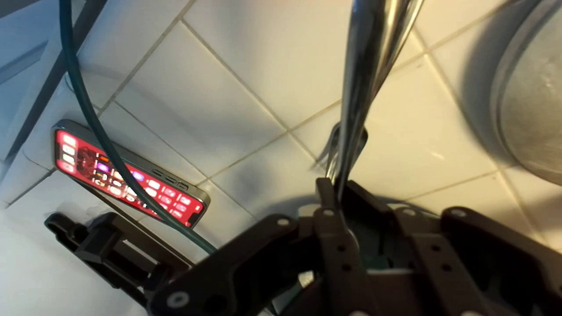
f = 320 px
How far away from the viewer does the spot at pixel (x=491, y=158) sit?
A. 22.8 centimetres B. 43.9 centimetres
Answer: A. 22.8 centimetres
So how far away from us is the spot at pixel (x=312, y=39) in this picture?
A. 6.2 centimetres B. 19.9 centimetres C. 11.1 centimetres
Answer: B. 19.9 centimetres
Compute the depth of the spot at pixel (x=516, y=122) in camera coordinates.
A. 11.6 centimetres B. 27.8 centimetres C. 18.0 centimetres D. 7.5 centimetres
Answer: C. 18.0 centimetres
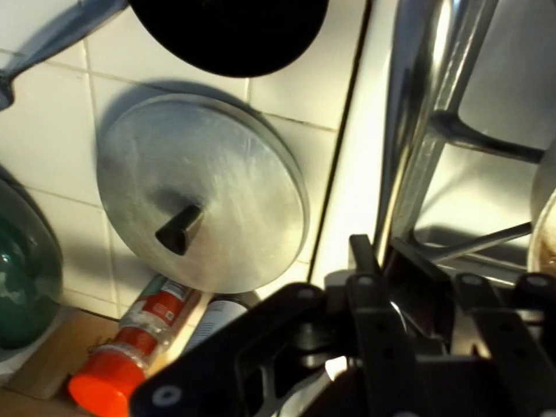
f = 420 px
How far away from the viewer does the spot at pixel (x=194, y=369) sit?
A. 15.6 centimetres B. 9.1 centimetres
Answer: B. 9.1 centimetres
So how far away from us is the spot at pixel (x=213, y=144) in this picture?
A. 244.3 centimetres B. 56.2 centimetres C. 27.0 centimetres D. 117.2 centimetres
Answer: C. 27.0 centimetres
Compute the depth of the spot at pixel (x=448, y=236) in camera coordinates.
A. 17.2 centimetres B. 5.7 centimetres C. 9.9 centimetres D. 30.0 centimetres
Answer: D. 30.0 centimetres
